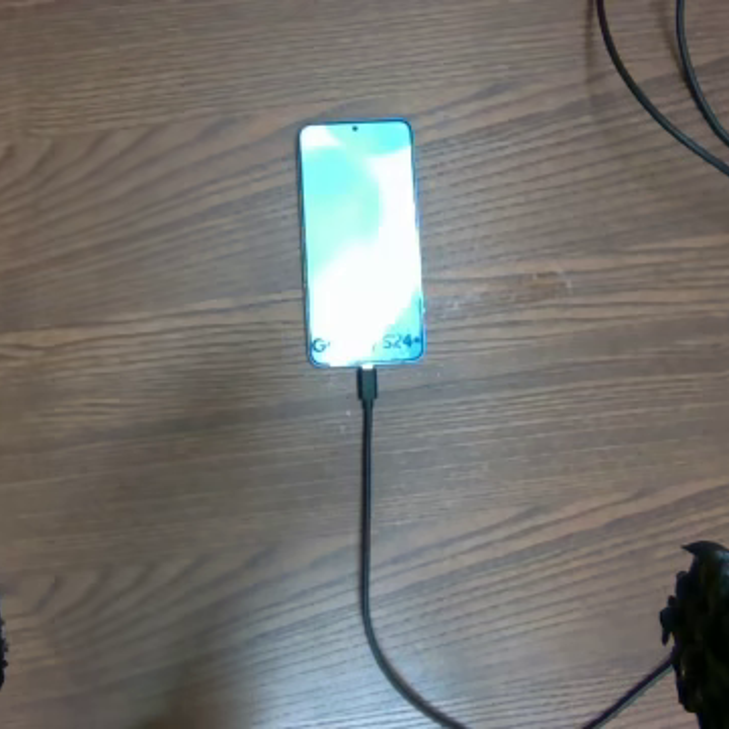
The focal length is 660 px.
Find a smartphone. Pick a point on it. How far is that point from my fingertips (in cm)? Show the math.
Where the fingertips would meet: pixel (308, 599), depth ≈ 9.5 cm
Smartphone: pixel (361, 231), depth ≈ 42.5 cm
Forward = object depth − fingertip depth = 42.5 − 9.5 = 33.0 cm
Right of the fingertips ≈ 3.1 cm
Down from the fingertips ≈ -12.0 cm
Straight-line distance = √(forward² + right² + down²) = √(33.0² + 3.1² + (-12.0)²) = 35.3 cm
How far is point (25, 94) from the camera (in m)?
0.425
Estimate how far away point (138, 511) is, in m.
0.431
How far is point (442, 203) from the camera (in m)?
0.435
